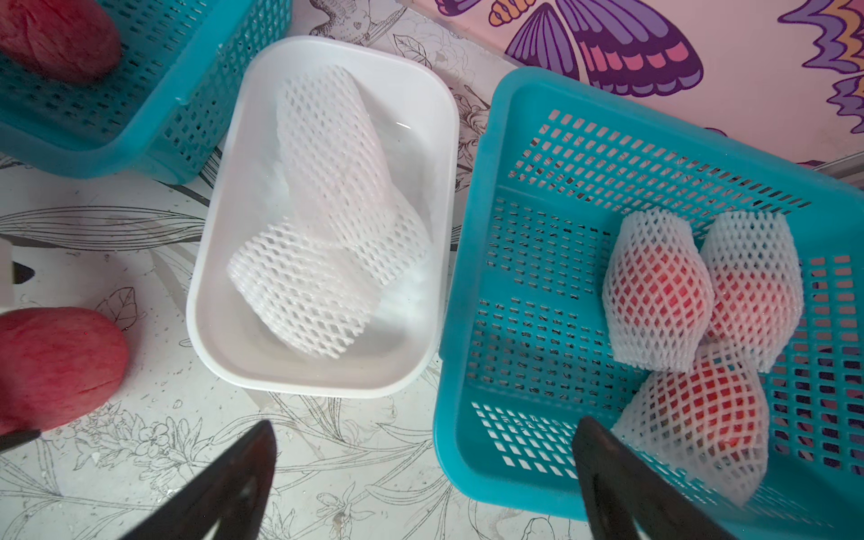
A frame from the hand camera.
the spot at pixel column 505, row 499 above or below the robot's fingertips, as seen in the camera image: below
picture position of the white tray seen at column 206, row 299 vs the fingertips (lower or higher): higher
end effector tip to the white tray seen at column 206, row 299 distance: 17.8cm
